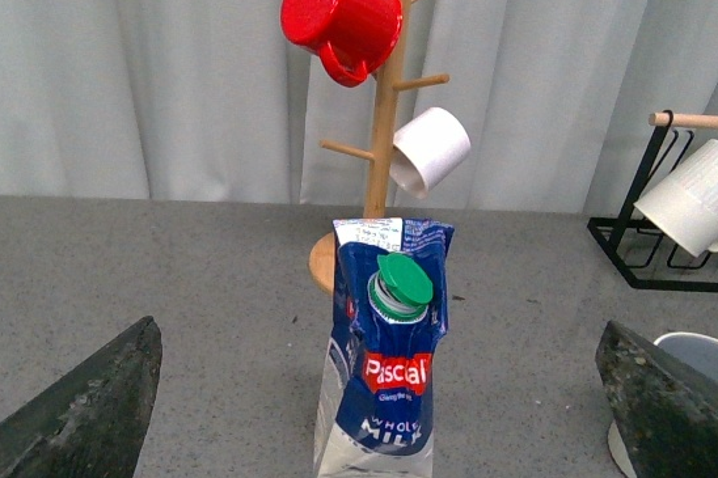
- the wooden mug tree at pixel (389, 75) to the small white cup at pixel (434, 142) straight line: 8.5 cm
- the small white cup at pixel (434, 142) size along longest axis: 8.9 cm
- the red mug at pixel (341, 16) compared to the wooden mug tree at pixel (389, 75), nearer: the red mug
